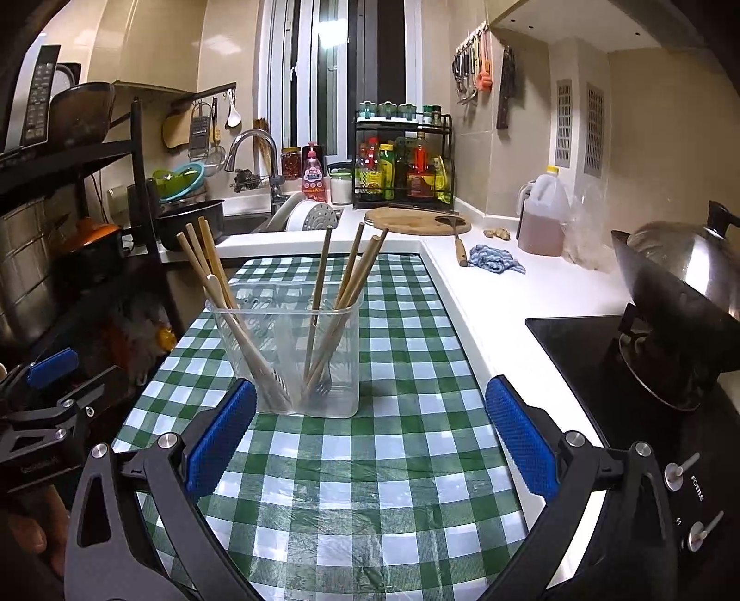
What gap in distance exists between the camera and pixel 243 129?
1.03 metres

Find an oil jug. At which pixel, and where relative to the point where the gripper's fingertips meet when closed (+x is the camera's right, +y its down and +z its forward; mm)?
(542, 217), offset (452, -257, 490)

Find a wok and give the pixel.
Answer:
[684, 297]

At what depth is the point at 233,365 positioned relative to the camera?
288 millimetres

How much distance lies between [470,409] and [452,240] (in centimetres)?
52.2

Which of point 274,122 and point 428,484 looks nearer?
point 428,484

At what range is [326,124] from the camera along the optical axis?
1.14 meters

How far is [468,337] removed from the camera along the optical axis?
37.8 cm

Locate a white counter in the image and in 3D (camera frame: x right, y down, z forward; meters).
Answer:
(499, 314), at (0.203, 0.018, 0.411)

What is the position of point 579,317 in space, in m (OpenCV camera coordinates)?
(0.359, 0.026, 0.388)

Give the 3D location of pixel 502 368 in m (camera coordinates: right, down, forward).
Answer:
(0.159, 0.078, 0.305)

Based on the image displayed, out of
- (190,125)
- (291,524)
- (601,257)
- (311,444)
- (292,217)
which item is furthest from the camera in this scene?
(190,125)

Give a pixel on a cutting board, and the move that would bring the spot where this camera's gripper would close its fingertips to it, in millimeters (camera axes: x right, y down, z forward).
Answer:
[415,220], offset (140, -289, 714)

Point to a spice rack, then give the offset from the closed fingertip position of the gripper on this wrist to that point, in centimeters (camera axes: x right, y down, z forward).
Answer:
(403,162), offset (13.8, -60.9, 92.9)

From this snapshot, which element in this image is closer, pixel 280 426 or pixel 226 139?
pixel 280 426

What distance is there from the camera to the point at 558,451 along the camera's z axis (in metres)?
0.06

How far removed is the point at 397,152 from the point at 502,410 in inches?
45.52

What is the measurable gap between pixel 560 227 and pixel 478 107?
18.66 inches

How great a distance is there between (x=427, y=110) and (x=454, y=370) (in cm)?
104.9

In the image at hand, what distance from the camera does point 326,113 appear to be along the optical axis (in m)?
1.11

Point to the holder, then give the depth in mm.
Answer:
[290, 352], 274 mm

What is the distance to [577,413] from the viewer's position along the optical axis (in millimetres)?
231

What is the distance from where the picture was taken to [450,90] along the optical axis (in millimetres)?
939
